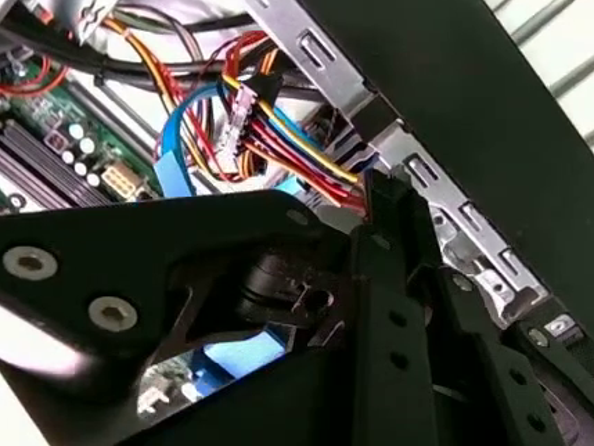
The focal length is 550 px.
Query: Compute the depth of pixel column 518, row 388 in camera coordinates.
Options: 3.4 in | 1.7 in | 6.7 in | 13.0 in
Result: 3.4 in
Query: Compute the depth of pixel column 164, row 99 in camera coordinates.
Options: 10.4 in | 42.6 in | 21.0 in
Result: 10.4 in
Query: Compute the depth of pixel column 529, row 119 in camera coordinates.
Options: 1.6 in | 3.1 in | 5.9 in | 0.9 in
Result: 5.9 in
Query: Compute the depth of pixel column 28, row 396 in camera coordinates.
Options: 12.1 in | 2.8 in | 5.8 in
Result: 2.8 in
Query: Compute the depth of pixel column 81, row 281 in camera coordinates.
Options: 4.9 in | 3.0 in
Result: 3.0 in
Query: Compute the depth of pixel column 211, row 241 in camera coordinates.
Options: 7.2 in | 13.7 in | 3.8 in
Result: 3.8 in
